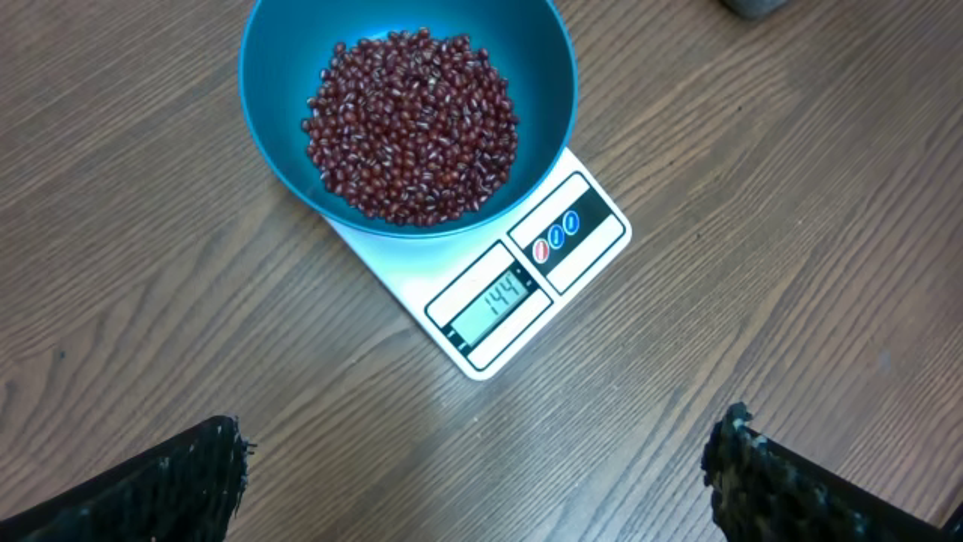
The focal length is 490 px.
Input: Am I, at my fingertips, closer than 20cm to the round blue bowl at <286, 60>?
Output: No
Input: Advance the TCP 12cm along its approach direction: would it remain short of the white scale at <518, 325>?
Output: Yes
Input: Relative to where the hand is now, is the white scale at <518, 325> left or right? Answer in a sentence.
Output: To reach the white scale at <518, 325>, the hand has to go right.
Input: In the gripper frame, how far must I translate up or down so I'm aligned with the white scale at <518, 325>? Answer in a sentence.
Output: The up/down offset of the white scale at <518, 325> from the tool axis, in the gripper's frame, is 9.8cm down.
